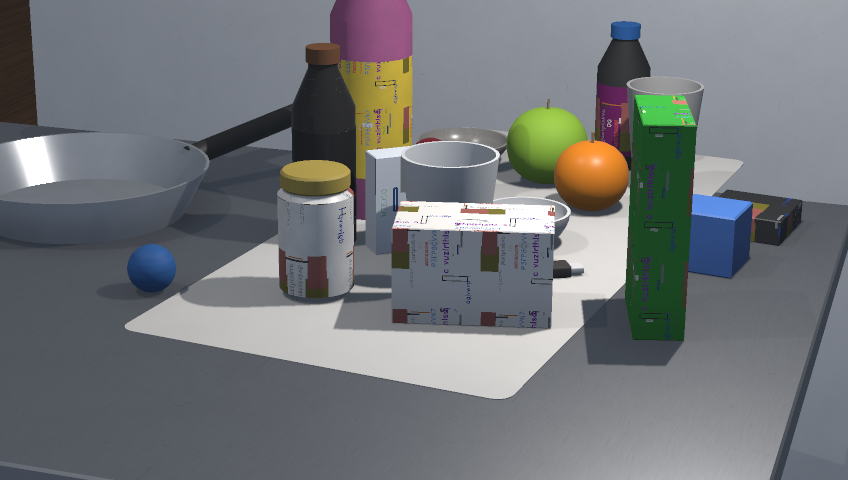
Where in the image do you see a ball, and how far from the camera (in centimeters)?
[151, 268], 138.2 centimeters

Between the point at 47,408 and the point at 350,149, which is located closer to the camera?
the point at 47,408

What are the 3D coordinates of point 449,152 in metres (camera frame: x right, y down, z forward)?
(0.022, -0.075, 1.459)

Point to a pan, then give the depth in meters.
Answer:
(109, 178), 1.696 meters

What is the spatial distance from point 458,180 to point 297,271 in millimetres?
150

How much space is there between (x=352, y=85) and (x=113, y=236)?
0.255m

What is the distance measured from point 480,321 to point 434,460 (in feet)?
0.783

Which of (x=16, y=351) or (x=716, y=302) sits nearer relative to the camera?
(x=16, y=351)

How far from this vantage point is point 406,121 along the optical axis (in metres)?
1.577

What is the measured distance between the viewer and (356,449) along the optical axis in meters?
1.128

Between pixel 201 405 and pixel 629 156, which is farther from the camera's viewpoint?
pixel 629 156

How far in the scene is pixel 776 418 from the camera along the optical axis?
3.866 ft

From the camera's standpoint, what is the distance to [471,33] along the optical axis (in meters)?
2.093

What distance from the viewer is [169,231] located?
1555 mm

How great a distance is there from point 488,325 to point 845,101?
0.807m

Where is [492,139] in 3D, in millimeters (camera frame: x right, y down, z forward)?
(72, -106, 1794)

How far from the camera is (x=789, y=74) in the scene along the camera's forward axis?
6.513 feet

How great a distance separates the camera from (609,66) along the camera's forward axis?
5.649ft

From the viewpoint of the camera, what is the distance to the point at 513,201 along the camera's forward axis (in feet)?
5.097
